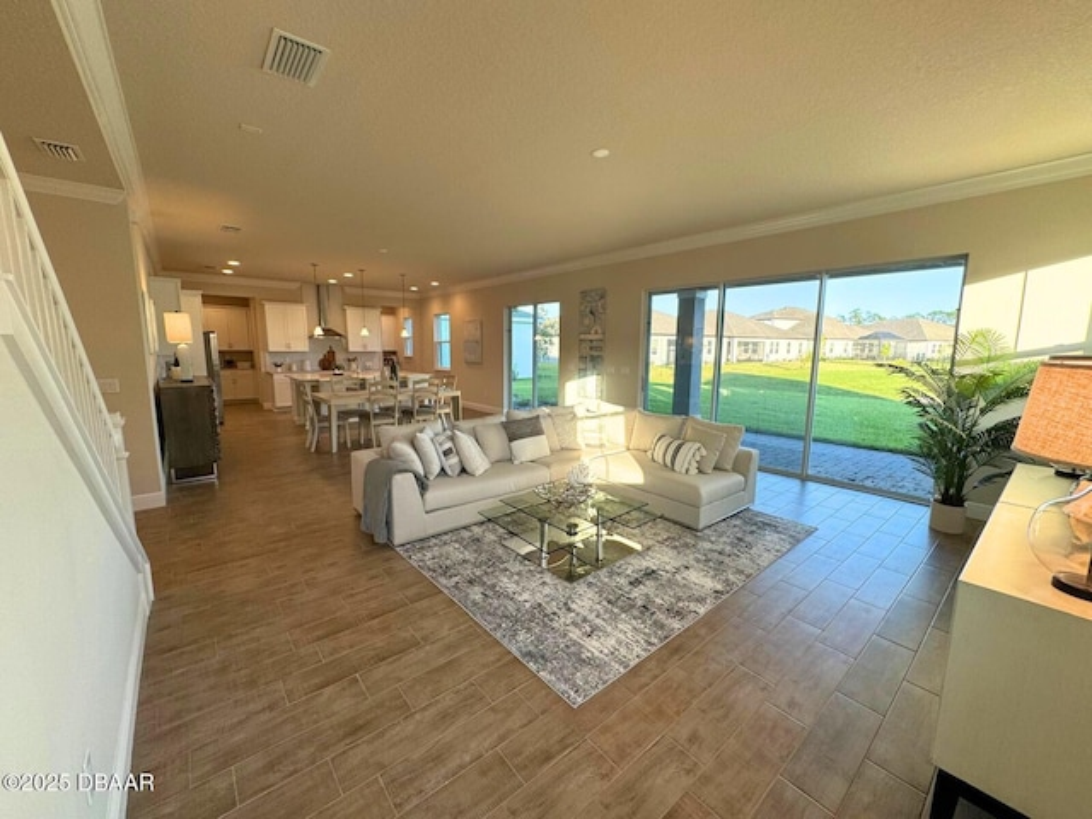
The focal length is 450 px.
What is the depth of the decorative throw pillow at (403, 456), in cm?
353.3
